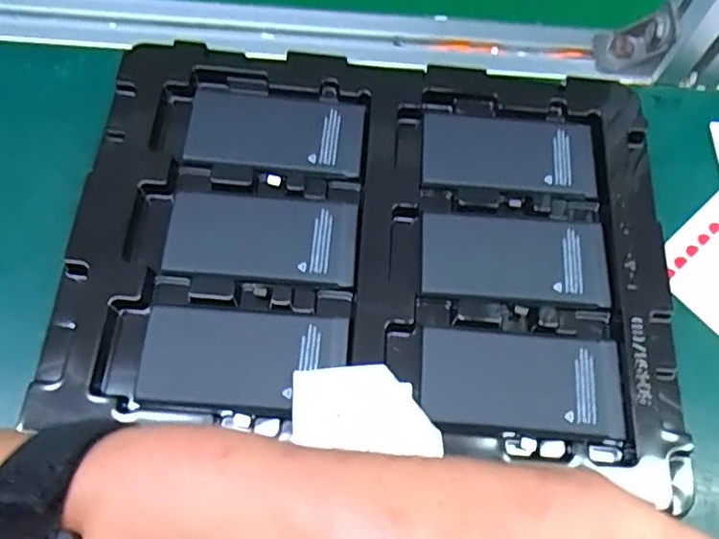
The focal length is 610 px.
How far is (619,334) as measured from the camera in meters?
0.277

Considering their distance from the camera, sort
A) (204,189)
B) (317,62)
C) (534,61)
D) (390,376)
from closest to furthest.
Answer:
(390,376), (204,189), (317,62), (534,61)

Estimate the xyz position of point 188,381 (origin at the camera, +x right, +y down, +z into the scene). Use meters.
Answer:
(-0.072, 0.047, 0.259)

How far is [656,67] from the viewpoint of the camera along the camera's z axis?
14.34 inches

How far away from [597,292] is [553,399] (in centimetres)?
5.7

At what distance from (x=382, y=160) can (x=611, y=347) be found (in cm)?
13.9

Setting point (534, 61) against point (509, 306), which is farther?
point (534, 61)

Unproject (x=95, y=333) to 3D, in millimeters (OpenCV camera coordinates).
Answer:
(-114, 27, 263)

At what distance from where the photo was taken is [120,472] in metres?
0.164

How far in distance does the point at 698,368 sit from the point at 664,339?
41 millimetres

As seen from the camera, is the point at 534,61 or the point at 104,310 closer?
the point at 104,310

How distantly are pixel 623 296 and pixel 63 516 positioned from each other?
0.239 m

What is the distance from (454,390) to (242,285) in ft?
0.351

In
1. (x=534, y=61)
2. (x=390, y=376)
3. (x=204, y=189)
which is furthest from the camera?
(x=534, y=61)

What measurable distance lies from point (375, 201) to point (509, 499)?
178 millimetres

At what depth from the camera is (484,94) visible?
327 mm

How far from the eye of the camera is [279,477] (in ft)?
0.499

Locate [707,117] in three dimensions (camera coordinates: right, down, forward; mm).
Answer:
(206, -90, 363)

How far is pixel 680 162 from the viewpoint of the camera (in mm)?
349

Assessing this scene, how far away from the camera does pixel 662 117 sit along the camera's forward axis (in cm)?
36.1

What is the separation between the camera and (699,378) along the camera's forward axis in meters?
0.302

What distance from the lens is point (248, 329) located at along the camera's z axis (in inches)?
10.81
